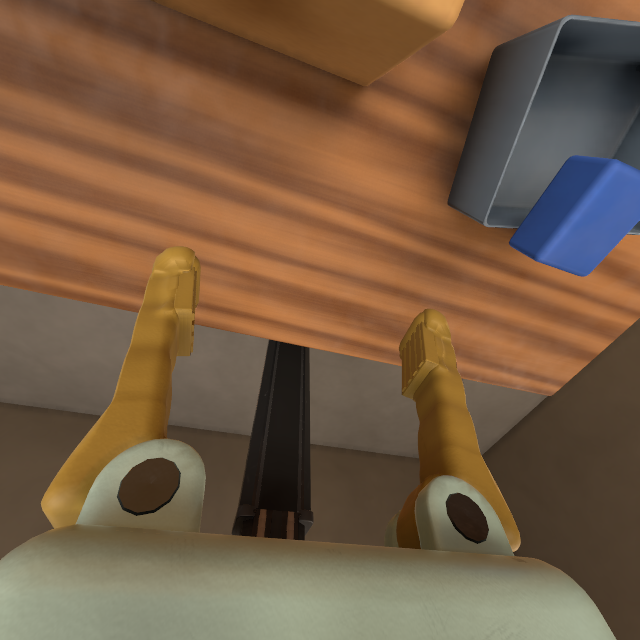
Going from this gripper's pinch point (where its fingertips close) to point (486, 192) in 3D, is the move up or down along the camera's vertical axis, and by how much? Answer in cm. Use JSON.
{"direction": "up", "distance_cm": 10.2}

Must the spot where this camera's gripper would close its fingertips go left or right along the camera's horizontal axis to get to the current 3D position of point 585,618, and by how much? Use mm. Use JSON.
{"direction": "right", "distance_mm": 43}

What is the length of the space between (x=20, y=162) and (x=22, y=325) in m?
1.403

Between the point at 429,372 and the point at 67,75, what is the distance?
0.369 m

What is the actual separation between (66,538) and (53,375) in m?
1.908

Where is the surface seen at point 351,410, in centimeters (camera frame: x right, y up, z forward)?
(18.6, -53.3, 164.4)

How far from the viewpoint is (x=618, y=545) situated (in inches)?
47.76

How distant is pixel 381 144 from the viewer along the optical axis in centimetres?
27.5

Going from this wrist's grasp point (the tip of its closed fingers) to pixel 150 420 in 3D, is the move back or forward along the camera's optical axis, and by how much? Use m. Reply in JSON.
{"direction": "back", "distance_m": 0.075}

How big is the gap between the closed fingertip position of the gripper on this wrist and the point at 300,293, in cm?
23.4

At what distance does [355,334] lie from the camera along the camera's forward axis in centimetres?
40.9

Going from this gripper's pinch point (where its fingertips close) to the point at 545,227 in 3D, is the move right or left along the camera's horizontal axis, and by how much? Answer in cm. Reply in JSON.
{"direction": "right", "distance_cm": 18.1}

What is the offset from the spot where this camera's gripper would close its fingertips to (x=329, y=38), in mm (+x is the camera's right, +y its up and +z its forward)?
(10, 150, 20)

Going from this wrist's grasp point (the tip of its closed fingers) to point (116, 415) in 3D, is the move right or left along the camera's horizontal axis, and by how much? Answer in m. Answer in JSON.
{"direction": "left", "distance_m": 0.038}

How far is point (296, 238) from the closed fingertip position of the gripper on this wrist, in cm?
21.0

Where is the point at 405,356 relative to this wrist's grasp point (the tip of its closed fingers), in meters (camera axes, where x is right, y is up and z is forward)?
(0.046, -0.025, -0.002)

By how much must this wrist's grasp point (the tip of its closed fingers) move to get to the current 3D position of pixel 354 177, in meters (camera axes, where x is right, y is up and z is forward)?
(0.041, 0.141, 0.156)

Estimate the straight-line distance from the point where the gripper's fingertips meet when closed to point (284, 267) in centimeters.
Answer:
22.1

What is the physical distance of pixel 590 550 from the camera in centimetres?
129.9

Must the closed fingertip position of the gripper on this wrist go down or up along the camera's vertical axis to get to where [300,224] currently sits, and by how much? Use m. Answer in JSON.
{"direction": "up", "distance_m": 0.101}
